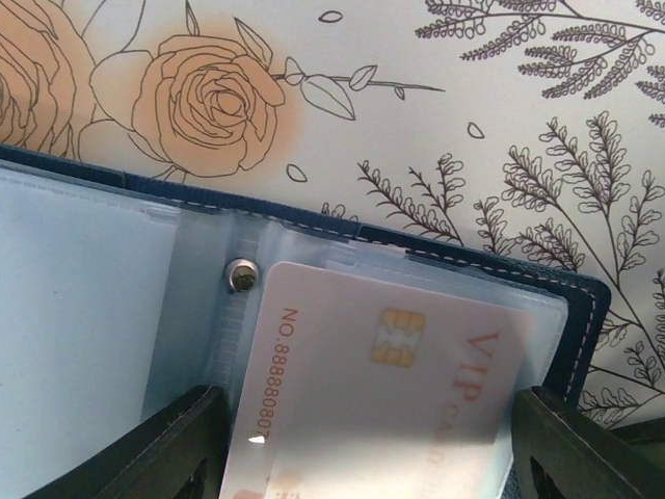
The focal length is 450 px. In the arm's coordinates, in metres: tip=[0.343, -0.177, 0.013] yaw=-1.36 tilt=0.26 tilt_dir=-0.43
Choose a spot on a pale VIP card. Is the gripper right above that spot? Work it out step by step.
Pale VIP card: at (386, 361)
Going straight down, the gripper lands at: (373, 410)
Offset right in the image ≈ 0.002 m
Offset up in the image ≈ 0.014 m
Image right, in the arm's axes = (cos(yaw), sin(yaw)) = (cos(-1.36), sin(-1.36)) = (0.209, -0.978)
Image up, in the arm's axes = (-sin(yaw), cos(yaw)) = (0.978, 0.209)
Move = offset right × image right + offset up × image up = 0.002 × (0.209, -0.978) + 0.014 × (0.978, 0.209) = (0.014, 0.001) m
New position = tip + move = (0.343, -0.177) + (0.014, 0.001) = (0.357, -0.176) m
Distance to move = √(0.014² + 0.001²) = 0.014 m
Lined up (within 0.02 m)? 0.014 < 0.02, so yes
